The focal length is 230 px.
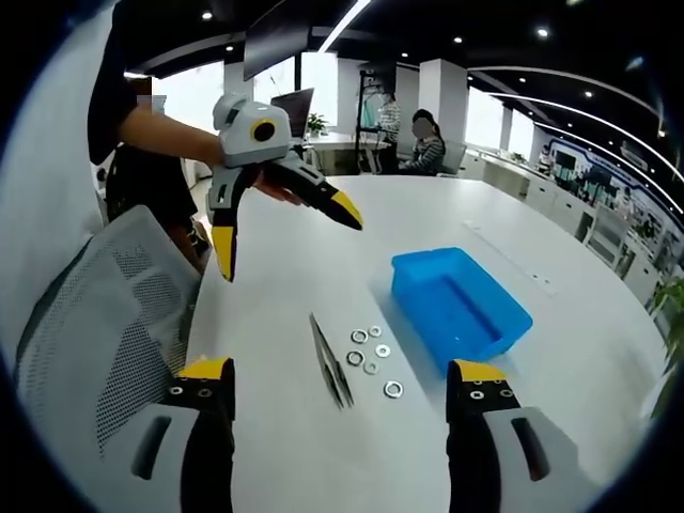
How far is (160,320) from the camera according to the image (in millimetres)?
222

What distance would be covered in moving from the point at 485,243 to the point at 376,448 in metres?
0.459

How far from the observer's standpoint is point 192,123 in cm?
306.3

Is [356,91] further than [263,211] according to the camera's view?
Yes

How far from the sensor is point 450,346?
18.6 cm

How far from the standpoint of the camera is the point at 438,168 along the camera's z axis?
1.966m

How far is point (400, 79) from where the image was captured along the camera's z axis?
11.205 feet

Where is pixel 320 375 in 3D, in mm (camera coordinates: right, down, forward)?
(-23, 113, 202)

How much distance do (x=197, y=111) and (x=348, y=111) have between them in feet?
9.966

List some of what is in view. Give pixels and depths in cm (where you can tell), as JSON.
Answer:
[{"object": "washers", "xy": [370, 367], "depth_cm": 21.1}, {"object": "mesh chair", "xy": [97, 332]}]

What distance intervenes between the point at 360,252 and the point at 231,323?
235 millimetres

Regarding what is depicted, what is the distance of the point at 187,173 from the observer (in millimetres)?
3175

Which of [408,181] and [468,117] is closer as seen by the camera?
[408,181]

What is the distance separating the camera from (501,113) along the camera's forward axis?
12.563 feet

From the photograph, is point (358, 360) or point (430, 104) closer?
point (358, 360)

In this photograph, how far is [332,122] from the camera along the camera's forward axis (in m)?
3.820

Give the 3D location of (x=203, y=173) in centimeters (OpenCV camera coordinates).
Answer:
(-288.7, -181.3, 378.5)

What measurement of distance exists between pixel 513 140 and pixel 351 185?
21.380ft
